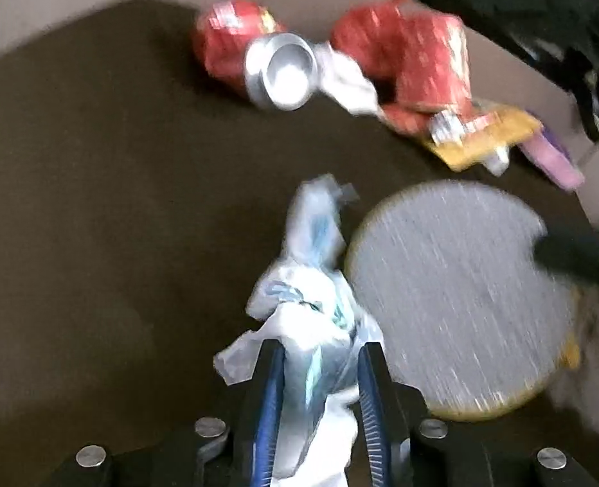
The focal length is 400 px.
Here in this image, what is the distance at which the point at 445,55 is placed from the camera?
28.1 cm

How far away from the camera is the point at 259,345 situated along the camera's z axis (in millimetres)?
118

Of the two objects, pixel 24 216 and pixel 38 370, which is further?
pixel 24 216

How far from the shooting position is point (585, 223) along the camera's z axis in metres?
0.347

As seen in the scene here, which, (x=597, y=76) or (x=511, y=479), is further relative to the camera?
(x=597, y=76)

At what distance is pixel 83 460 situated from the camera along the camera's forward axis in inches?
2.45

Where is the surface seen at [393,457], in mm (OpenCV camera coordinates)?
(19, 43, 70)

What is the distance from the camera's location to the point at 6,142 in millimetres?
170

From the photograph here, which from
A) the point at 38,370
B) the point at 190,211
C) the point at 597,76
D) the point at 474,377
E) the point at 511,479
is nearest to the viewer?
the point at 511,479

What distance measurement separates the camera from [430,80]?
29.0cm

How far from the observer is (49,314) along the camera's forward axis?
12.6 centimetres

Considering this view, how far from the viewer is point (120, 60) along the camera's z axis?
256mm

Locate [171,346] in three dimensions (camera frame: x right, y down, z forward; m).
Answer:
(-0.048, 0.038, 0.138)

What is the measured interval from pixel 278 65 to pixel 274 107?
0.032 metres

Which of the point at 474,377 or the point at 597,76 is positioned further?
the point at 597,76

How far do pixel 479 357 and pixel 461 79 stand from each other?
24.7 cm

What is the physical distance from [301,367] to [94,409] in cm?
7.3

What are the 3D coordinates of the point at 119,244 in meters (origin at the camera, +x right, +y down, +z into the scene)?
(-0.077, 0.000, 0.157)

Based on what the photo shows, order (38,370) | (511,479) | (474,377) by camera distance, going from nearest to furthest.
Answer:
(511,479) < (38,370) < (474,377)

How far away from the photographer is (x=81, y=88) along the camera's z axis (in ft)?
0.720

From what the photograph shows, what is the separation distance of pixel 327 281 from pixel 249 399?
5.8 centimetres

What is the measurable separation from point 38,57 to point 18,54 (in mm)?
22

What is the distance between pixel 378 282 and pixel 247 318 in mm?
55
